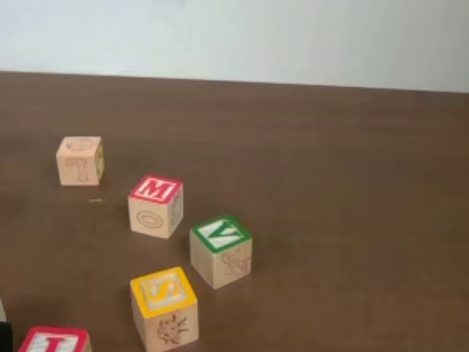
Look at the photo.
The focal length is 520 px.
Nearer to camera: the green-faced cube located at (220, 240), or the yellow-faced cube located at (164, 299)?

The yellow-faced cube.

